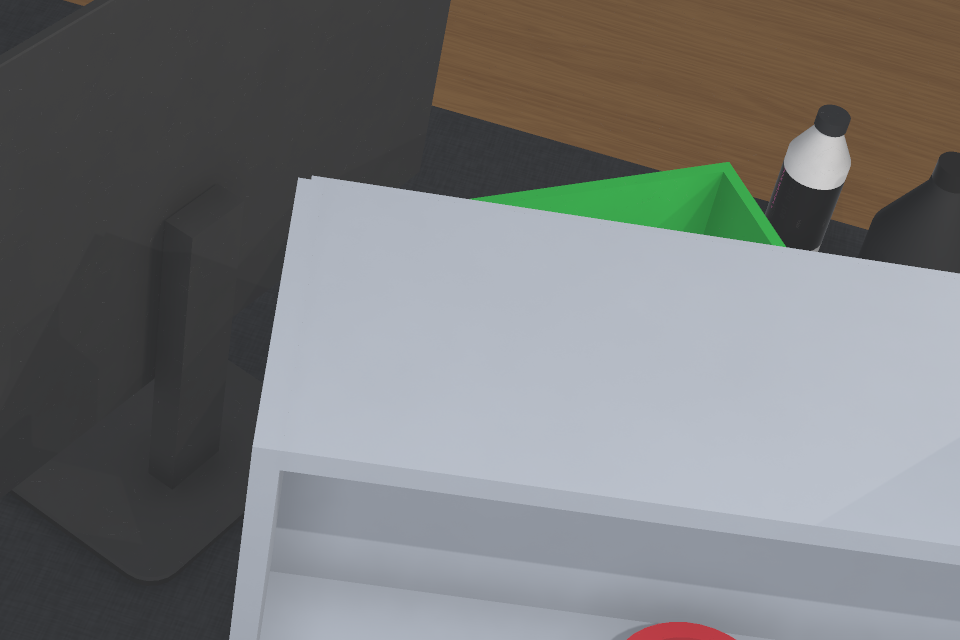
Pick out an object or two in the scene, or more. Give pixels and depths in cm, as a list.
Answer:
- bottle [811,181]: 182.2 cm

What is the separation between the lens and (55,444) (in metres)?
1.431

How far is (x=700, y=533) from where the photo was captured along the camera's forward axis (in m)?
1.115

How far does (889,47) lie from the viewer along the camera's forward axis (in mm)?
3500

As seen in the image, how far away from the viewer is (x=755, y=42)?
3448 millimetres

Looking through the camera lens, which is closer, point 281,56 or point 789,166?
point 281,56

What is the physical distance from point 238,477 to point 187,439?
65mm

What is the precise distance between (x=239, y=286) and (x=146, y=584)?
23.6 centimetres

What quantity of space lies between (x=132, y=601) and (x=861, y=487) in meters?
0.779

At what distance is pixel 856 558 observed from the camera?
112.4 cm

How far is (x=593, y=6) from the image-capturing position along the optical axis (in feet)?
11.307

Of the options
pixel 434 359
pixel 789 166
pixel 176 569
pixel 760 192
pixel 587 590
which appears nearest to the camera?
pixel 434 359

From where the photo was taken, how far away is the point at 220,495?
1.576 m

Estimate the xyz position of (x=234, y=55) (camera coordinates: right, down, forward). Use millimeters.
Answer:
(-165, -178, 1356)

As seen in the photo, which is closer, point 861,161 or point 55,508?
point 55,508

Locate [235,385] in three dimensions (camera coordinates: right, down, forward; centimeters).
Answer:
(-20.1, 5.4, 166.0)

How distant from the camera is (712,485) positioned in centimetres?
85.2

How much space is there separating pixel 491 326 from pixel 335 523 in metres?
0.265
